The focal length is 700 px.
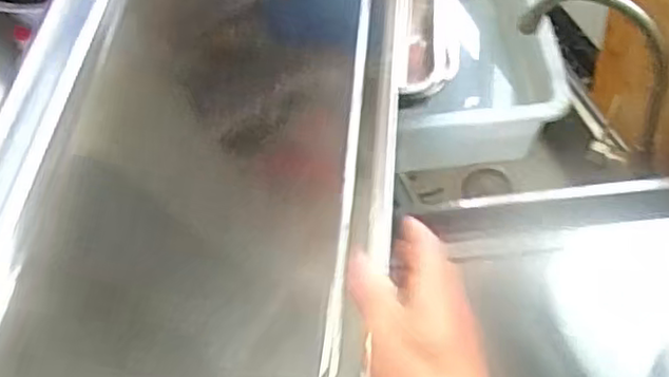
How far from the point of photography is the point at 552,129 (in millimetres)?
1151

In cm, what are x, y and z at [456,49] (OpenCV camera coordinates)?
(14.7, -16.8, 81.8)

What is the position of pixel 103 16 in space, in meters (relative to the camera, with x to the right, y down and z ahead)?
(-0.240, -0.183, 0.744)

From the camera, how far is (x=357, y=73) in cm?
62.3

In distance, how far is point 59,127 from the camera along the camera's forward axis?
687 millimetres

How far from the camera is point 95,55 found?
73.3 centimetres

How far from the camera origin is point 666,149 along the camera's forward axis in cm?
85.1

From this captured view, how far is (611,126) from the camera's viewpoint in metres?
0.92

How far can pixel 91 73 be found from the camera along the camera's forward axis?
2.372ft

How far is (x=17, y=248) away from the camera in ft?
2.09

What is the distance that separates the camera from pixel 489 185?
3.851 feet
